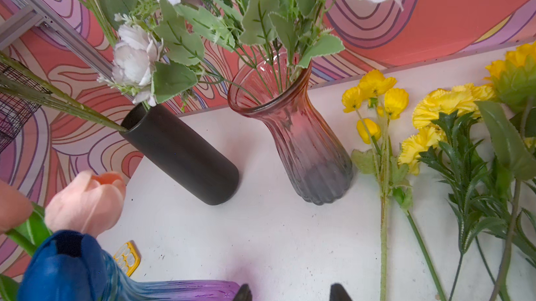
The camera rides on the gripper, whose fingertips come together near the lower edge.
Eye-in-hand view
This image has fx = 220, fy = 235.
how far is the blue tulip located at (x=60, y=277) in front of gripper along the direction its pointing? 1.2 cm
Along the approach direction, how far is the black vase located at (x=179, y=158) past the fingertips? 29.1 cm
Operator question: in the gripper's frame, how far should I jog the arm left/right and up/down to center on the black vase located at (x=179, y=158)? left 19.6 cm / down 6.8 cm
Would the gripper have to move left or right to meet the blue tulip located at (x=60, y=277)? left
